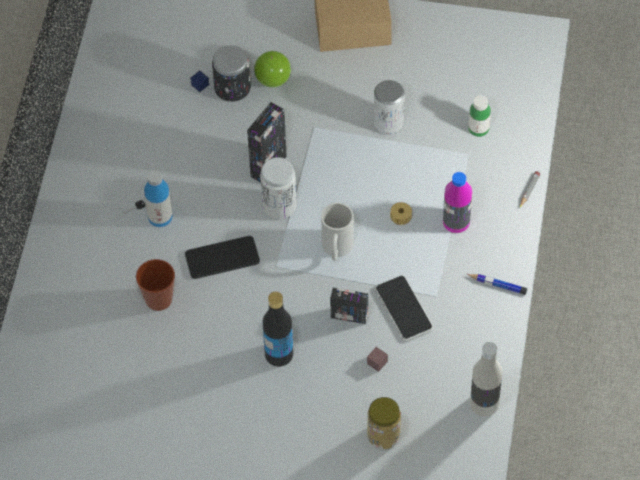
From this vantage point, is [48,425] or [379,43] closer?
[48,425]

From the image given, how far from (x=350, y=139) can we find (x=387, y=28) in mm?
277

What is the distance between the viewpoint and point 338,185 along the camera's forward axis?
5.019 meters

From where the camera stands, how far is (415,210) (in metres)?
4.982

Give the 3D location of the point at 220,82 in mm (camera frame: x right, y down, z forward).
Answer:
(-219, -346, 5086)

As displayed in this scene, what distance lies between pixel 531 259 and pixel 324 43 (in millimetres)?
707

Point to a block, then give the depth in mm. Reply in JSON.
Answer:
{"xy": [199, 81], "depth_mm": 5138}

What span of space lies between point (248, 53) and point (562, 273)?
98.4 centimetres

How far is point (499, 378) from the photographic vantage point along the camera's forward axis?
4.605m

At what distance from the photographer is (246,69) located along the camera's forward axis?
5074 mm

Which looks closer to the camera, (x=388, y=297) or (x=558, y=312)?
(x=388, y=297)

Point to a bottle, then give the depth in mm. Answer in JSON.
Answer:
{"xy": [277, 332], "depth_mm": 4667}

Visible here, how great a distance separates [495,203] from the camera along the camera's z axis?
499.1 cm

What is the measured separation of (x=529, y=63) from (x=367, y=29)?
1.221 ft

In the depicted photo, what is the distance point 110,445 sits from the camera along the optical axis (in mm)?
4696

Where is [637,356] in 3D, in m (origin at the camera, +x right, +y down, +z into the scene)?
(0.753, 0.276, 5.483)

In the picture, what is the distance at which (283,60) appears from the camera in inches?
201.41

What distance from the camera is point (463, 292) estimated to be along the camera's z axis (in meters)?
4.874

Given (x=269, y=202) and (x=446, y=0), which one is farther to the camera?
(x=446, y=0)
